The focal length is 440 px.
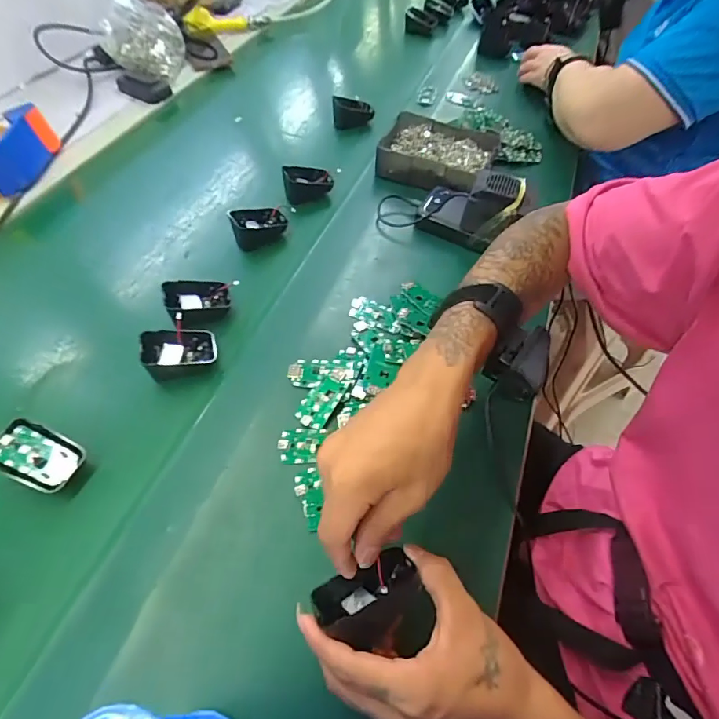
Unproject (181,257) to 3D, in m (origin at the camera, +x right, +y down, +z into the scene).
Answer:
(-0.228, -0.130, 0.568)

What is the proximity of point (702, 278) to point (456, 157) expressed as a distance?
1.477 feet

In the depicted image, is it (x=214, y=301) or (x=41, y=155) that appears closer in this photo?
(x=214, y=301)

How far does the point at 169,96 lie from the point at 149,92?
0.041 m

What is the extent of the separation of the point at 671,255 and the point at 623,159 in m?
0.482

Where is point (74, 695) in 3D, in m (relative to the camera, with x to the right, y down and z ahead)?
(-0.203, 0.238, 0.315)

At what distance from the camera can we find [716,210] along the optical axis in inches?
10.43

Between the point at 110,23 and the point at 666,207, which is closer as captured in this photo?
the point at 666,207

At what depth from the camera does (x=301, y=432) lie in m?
0.410

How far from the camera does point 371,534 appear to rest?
0.922 feet

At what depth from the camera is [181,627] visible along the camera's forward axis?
32.5 centimetres

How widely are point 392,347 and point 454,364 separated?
6.71 inches

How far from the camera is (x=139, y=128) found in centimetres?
77.3

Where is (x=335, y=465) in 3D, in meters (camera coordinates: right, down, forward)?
(-0.014, 0.063, 0.262)

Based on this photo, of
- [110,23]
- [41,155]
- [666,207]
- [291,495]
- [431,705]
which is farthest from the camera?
[110,23]

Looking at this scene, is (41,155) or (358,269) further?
(41,155)

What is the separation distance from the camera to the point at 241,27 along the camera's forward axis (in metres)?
0.981

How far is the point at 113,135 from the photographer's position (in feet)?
2.460

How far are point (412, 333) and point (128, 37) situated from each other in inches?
32.02

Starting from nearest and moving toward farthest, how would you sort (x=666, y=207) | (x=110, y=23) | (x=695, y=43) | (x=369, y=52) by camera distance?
(x=666, y=207) < (x=695, y=43) < (x=110, y=23) < (x=369, y=52)

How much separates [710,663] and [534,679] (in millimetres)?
168

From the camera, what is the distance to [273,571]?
35.2 cm

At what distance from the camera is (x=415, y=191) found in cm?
63.7
